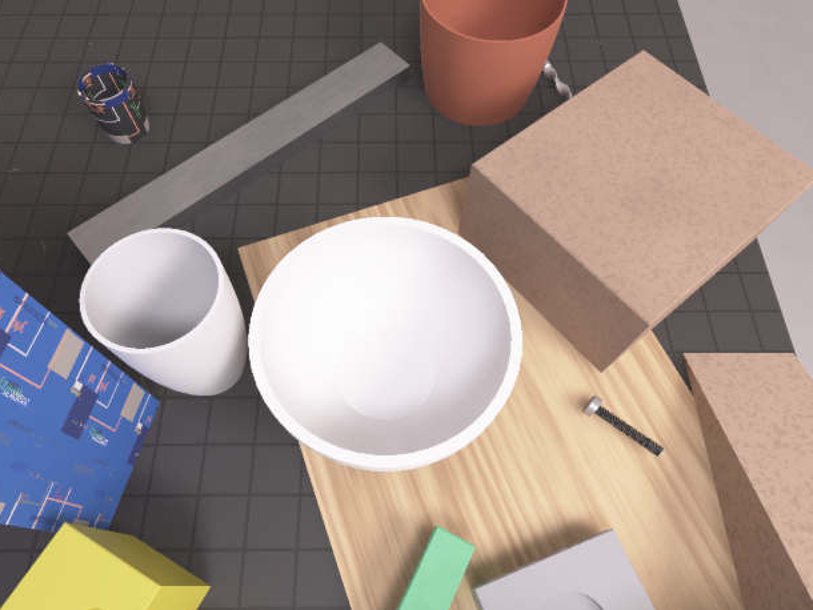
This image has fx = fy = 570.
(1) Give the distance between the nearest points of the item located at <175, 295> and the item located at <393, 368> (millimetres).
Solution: 6 mm.
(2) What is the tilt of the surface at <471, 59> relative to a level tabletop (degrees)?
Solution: 88 deg.
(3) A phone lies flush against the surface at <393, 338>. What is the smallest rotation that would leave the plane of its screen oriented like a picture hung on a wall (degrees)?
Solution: 90 deg.
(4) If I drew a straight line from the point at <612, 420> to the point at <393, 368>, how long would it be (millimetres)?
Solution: 116 mm.
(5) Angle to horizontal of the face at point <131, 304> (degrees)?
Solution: 86 deg.
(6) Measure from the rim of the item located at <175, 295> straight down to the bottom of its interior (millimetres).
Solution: 86 mm.
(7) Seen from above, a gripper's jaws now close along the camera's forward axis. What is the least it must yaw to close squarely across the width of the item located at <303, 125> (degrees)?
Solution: 42 deg.
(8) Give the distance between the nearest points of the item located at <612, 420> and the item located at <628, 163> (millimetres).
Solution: 16 mm.
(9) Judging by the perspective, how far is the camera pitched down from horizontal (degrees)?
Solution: 63 deg.
